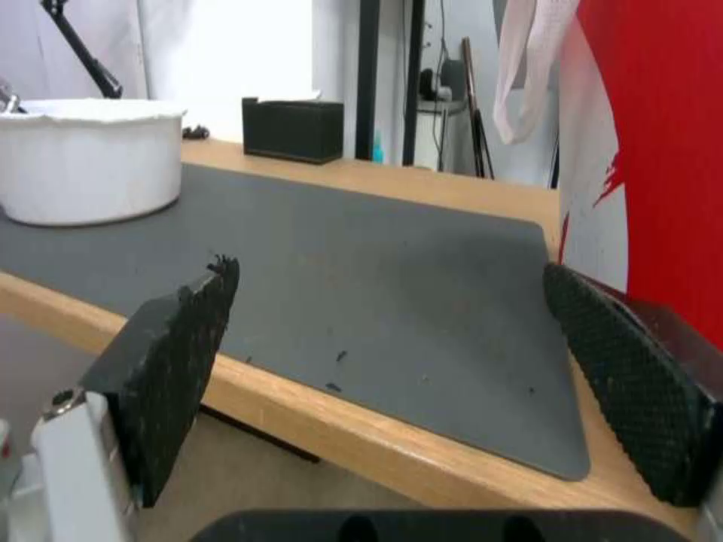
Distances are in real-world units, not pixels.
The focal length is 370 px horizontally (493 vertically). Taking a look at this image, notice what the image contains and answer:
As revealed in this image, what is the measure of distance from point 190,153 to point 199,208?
0.377 meters

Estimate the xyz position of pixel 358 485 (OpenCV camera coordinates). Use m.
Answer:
(-0.009, 0.521, 1.193)

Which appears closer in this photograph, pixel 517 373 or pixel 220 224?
pixel 517 373

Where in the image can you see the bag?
(663,150)

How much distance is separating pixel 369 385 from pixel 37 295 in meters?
0.315

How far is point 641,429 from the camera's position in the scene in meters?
0.084

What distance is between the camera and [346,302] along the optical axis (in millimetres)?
335

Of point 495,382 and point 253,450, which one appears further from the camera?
point 253,450

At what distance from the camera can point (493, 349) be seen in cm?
28.3

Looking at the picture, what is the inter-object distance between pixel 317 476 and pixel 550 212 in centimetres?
97.8

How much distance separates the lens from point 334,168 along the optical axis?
2.551ft

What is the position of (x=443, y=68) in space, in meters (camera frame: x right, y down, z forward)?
(0.568, -1.068, 2.539)

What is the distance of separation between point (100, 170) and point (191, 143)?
1.909 feet

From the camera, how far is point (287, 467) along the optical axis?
4.144 feet

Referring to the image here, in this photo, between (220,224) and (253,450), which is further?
(253,450)

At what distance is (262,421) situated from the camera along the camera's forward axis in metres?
0.249

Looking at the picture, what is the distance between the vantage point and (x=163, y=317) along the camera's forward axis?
96 millimetres

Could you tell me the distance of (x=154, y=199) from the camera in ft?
1.585
